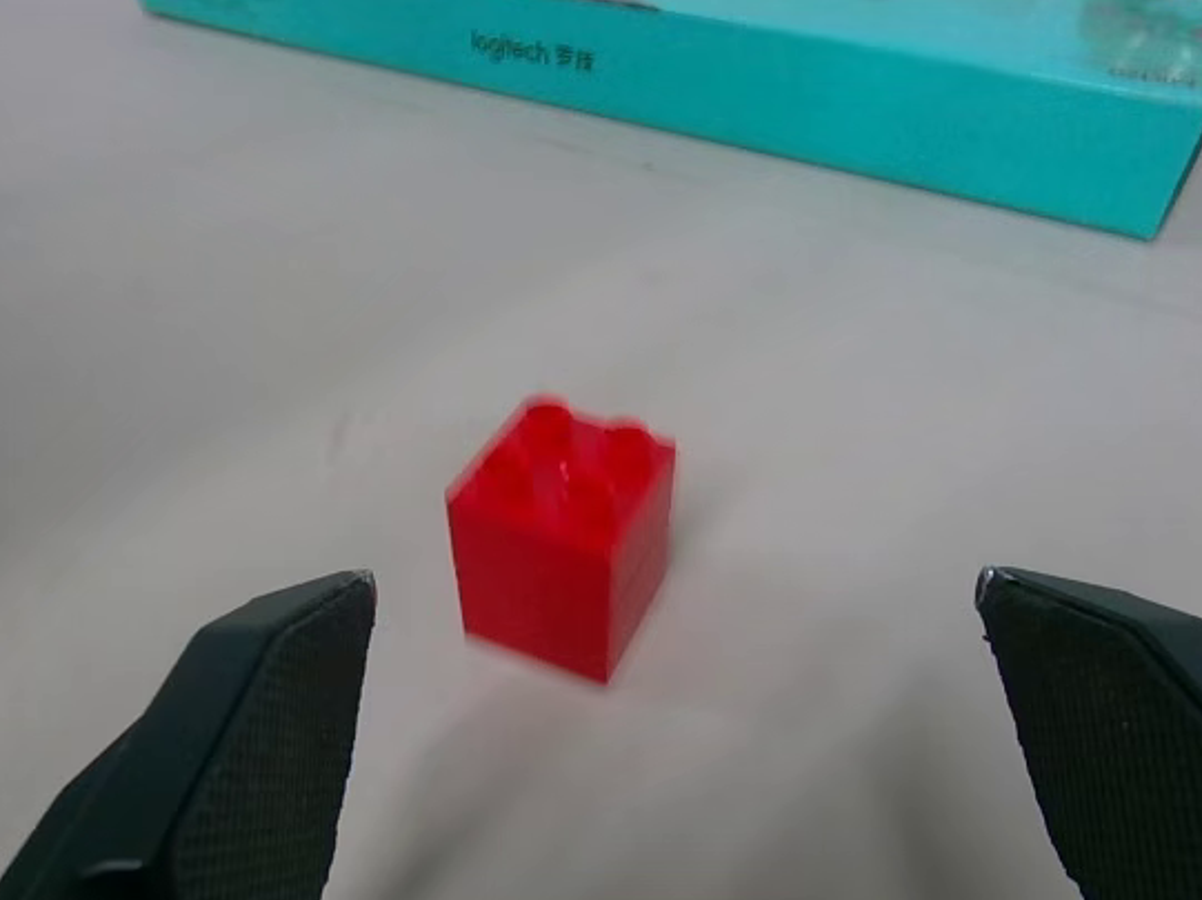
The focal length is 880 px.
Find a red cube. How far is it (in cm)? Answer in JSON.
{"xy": [561, 541], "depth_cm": 13.1}
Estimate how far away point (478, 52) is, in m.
0.351
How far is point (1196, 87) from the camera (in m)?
0.261
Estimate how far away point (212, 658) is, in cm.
7.1
